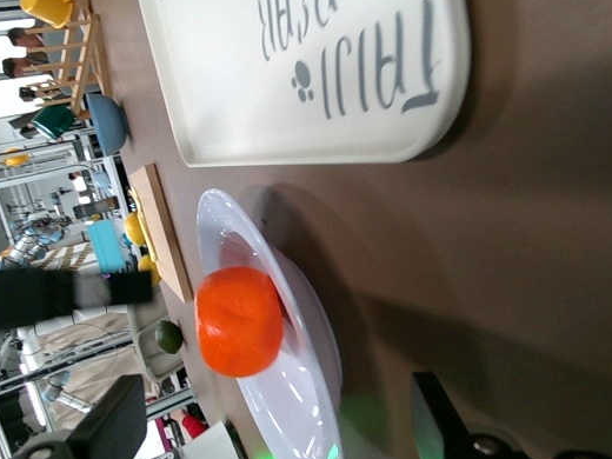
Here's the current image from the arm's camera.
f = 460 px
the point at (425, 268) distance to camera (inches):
6.9
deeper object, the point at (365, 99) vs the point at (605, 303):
point at (365, 99)
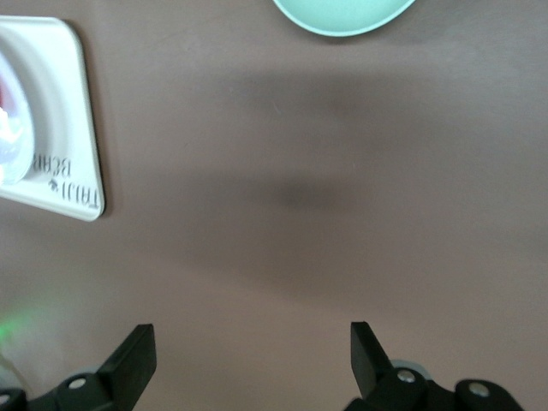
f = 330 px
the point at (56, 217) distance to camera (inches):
21.3
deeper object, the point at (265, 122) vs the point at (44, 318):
point at (44, 318)
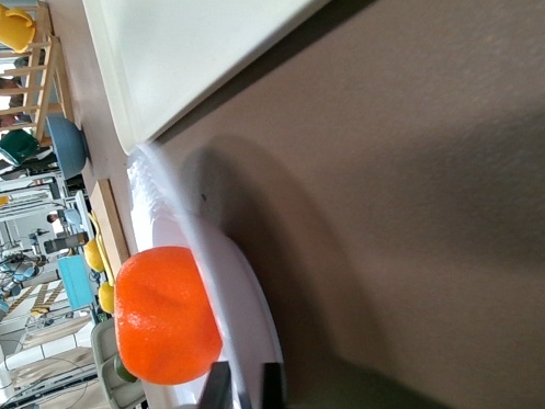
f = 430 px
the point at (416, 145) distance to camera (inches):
4.0
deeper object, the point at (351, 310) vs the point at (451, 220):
point at (351, 310)
